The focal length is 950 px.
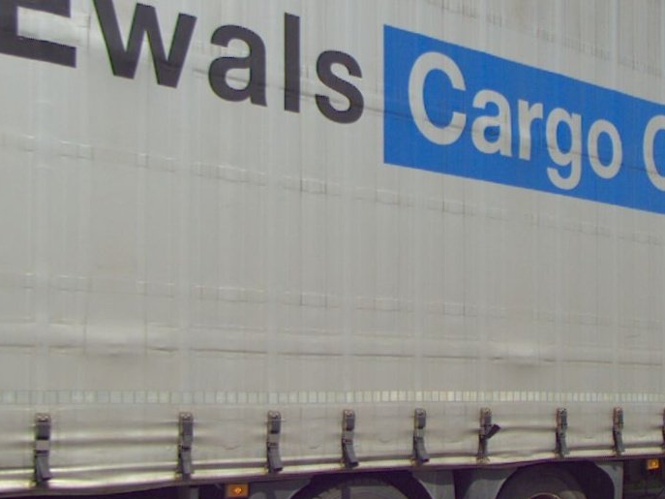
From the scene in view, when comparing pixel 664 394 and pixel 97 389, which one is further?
pixel 664 394

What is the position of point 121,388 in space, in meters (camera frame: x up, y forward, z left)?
(-0.55, 3.89, 0.87)

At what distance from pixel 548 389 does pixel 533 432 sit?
24 centimetres

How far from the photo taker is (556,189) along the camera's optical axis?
5.45 m

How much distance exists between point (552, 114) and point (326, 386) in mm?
2171

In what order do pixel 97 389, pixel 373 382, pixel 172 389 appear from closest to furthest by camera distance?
1. pixel 97 389
2. pixel 172 389
3. pixel 373 382

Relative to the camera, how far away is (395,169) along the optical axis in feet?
15.6

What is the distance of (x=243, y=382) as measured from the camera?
423 cm

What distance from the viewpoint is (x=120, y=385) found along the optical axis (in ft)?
12.8

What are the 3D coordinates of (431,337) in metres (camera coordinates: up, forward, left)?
(-0.44, 4.87, -0.50)

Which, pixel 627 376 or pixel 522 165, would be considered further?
pixel 627 376

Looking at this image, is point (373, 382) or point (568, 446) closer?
point (373, 382)

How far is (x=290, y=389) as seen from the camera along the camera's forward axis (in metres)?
4.47

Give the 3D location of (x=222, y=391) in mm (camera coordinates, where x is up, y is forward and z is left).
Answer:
(-616, 4229, 497)

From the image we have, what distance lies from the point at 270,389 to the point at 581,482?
2204 millimetres

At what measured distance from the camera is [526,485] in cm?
524

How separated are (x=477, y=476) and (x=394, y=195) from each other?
64.8 inches

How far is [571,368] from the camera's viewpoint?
5390 mm

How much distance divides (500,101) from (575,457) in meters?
2.02

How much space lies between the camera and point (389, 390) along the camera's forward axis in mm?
4791

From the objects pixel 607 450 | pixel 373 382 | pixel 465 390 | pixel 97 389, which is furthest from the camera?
pixel 607 450

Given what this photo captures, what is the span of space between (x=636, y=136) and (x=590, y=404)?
1.62 m

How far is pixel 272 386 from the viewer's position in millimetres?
4407
